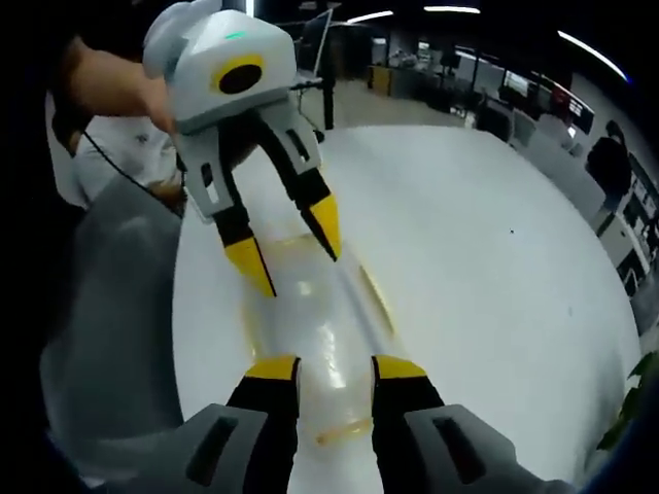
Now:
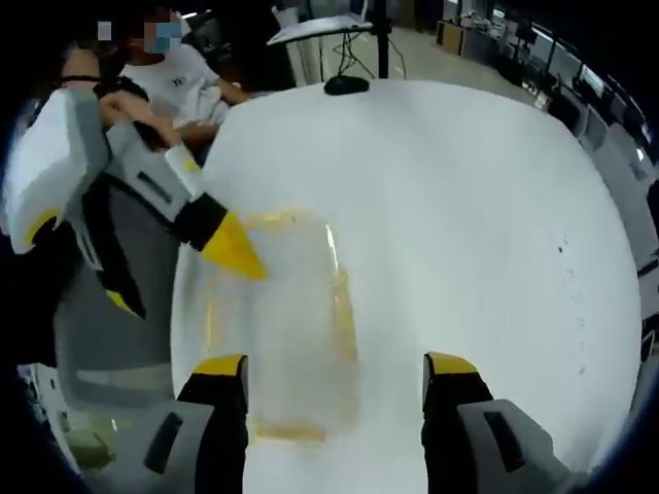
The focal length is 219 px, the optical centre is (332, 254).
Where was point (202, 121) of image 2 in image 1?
[166, 181]
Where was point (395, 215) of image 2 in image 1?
[372, 237]
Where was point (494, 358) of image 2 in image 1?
[489, 325]
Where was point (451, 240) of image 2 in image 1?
[421, 247]
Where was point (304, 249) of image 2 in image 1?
[302, 278]
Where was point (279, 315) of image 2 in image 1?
[294, 339]
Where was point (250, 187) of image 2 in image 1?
hidden
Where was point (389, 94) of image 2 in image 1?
[340, 142]
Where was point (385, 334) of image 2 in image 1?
[394, 331]
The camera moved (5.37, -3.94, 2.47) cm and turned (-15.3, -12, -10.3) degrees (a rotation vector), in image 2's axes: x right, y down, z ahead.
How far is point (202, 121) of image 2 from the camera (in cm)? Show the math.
Match in image 1: (166, 181)
Lens distortion: too large to triangulate
Estimated depth ≈ 57.8 cm
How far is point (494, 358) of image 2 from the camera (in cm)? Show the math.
Match in image 1: (489, 325)
Lens distortion: too large to triangulate
Estimated depth ≈ 17.4 cm
